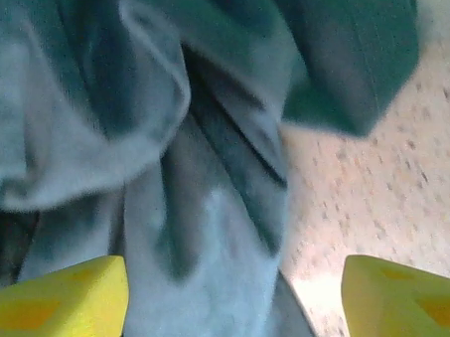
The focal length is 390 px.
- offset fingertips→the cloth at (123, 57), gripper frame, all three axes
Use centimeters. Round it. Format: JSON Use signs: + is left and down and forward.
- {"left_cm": 3, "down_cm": -4, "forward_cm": 5}
